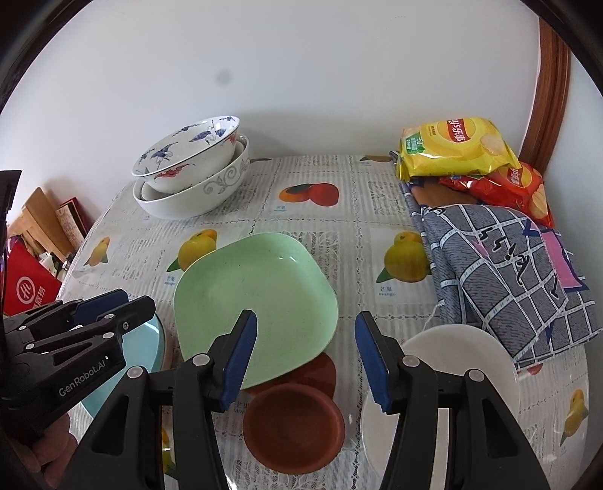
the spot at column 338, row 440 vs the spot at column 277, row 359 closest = spot at column 338, row 440
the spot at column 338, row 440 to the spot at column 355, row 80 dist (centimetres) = 45.0
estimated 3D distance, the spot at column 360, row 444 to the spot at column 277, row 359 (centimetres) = 10.4
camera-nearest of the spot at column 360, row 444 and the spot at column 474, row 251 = spot at column 360, row 444
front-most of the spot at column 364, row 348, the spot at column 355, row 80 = spot at column 364, row 348
